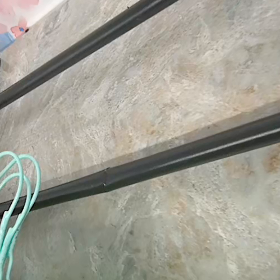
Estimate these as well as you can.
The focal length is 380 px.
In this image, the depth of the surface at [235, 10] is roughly 0.37 metres.
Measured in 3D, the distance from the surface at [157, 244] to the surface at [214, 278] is 0.06 metres.
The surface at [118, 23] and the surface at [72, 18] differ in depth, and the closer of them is the surface at [118, 23].
